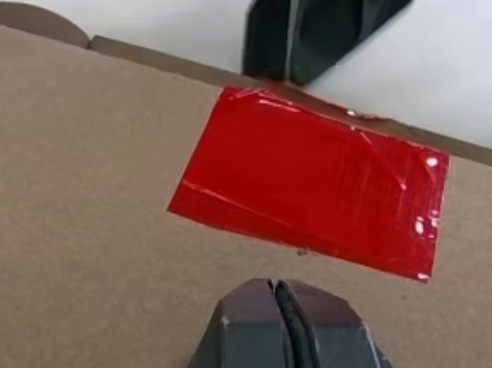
Length of the red tape (longest side)? Measure in meters. ~0.04m.
Along the viewing direction, how far away is the red tape? Measure in meters. ~0.12m.
